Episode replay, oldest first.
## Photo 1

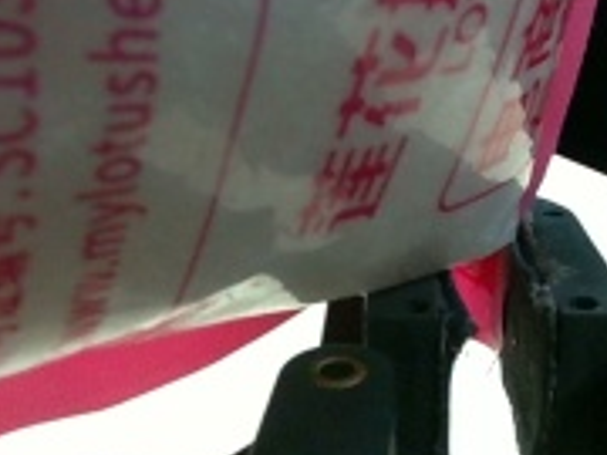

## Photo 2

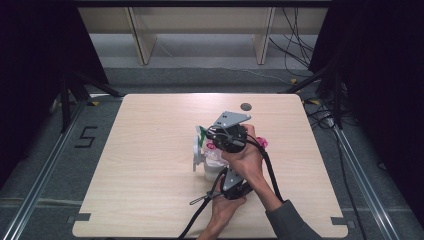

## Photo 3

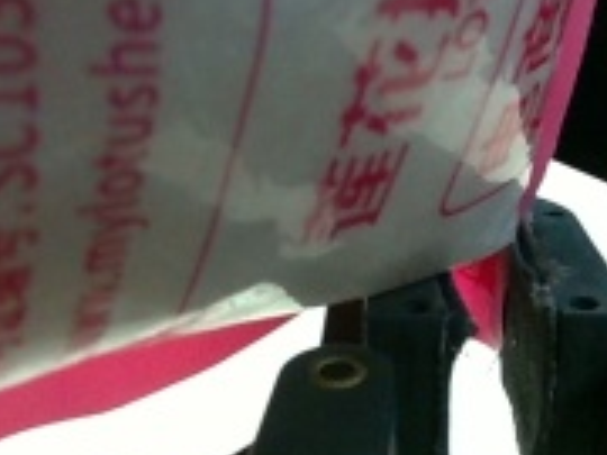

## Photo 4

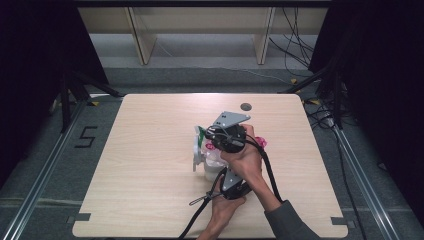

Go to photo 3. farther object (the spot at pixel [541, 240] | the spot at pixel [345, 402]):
The spot at pixel [541, 240].
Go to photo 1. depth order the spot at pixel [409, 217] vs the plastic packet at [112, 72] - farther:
The spot at pixel [409, 217].
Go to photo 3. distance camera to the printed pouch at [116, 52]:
53 mm.
